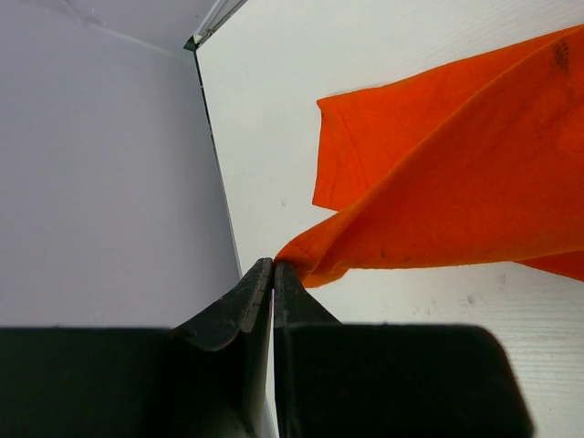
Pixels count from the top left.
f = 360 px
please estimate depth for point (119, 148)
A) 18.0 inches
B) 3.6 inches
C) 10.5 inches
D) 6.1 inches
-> A)
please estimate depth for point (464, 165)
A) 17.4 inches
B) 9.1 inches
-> B)
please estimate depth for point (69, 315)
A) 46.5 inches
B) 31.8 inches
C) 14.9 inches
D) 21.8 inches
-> C)
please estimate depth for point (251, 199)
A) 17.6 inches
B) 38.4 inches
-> A)
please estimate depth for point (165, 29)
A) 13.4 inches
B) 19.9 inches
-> B)
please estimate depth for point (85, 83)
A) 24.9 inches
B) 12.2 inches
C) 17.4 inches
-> C)
